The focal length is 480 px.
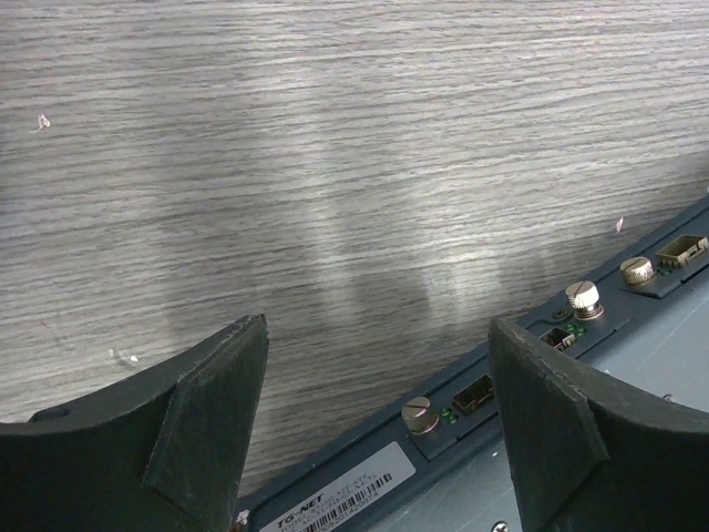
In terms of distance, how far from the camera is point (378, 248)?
16.3cm

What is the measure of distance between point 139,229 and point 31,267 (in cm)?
3.0

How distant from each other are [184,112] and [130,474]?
4.20 inches

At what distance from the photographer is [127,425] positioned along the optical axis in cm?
7.1

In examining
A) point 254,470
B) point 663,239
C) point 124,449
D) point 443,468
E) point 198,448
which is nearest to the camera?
point 124,449

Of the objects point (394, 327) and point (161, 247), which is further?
point (394, 327)

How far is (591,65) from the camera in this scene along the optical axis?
175 millimetres

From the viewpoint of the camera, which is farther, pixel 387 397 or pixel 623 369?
pixel 387 397

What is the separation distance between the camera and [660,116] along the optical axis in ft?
0.61

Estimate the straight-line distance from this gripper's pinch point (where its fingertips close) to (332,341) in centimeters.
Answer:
2.1

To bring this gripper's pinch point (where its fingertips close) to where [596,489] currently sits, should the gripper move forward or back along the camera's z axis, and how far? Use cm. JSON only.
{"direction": "back", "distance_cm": 7.7}

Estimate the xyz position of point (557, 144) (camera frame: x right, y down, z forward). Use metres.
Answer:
(0.076, -0.046, 0.175)

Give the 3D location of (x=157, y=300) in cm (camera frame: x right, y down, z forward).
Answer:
(-5.9, 1.1, 14.9)

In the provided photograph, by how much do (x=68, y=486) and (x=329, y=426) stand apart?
0.11m

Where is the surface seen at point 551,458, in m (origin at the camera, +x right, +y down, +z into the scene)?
(0.039, 0.038, 0.091)

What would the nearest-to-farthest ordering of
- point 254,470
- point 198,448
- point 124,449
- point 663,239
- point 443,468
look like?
point 124,449
point 198,448
point 443,468
point 254,470
point 663,239

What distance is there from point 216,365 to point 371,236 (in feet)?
0.24

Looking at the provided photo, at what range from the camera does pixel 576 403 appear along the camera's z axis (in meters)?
0.08

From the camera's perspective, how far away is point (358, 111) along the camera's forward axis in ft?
0.51

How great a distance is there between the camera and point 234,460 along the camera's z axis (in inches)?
4.71

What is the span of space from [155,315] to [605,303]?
14.8 cm

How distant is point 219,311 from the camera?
153 millimetres

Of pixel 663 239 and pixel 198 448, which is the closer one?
pixel 198 448

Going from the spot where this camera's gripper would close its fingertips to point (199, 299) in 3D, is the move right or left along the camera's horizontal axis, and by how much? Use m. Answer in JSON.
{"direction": "left", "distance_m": 0.055}

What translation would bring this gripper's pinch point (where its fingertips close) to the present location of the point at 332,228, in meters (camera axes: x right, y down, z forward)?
(-0.014, -0.031, 0.010)

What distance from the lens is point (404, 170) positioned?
0.532 ft

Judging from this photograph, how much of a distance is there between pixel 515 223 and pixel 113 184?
13.4 cm
